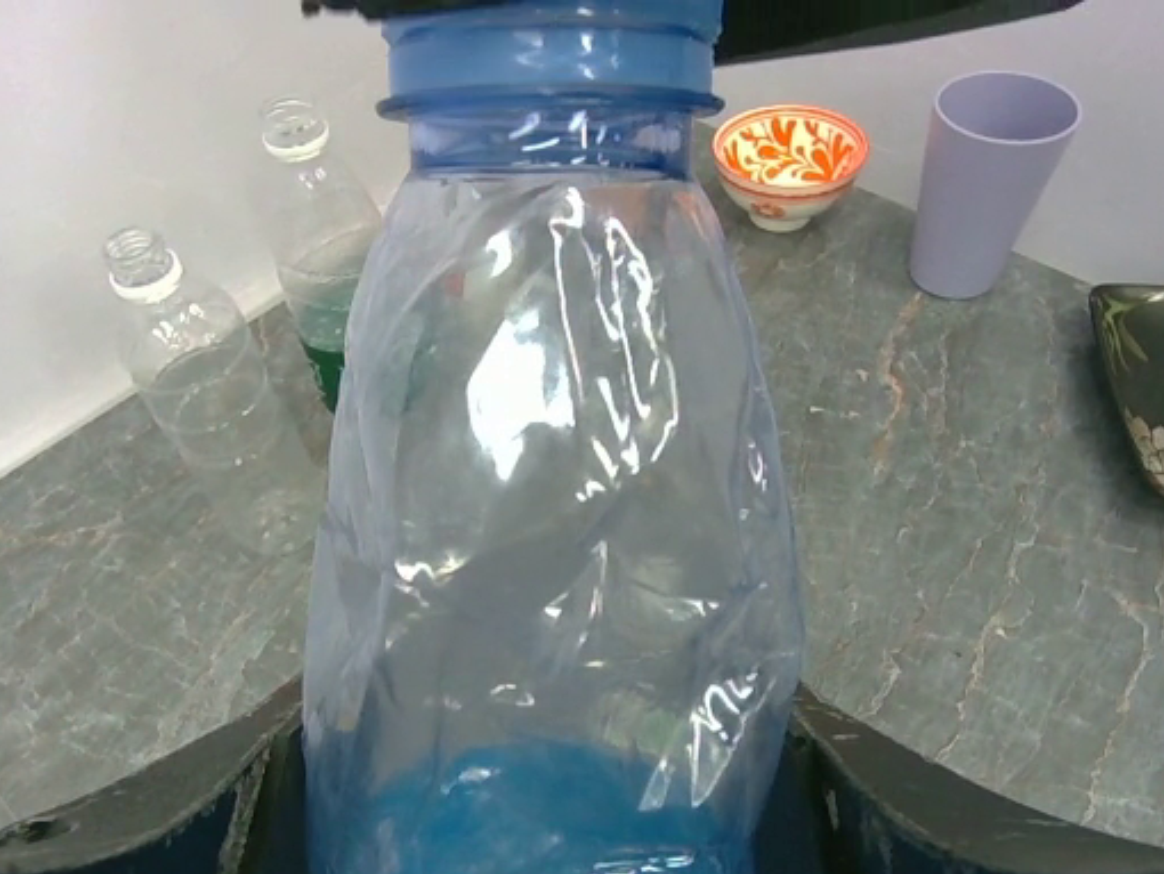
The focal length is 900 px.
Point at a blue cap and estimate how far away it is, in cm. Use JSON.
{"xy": [528, 46], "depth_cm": 7.2}
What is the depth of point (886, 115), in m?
0.722
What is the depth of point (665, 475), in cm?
8.0
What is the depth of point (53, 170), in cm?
56.0
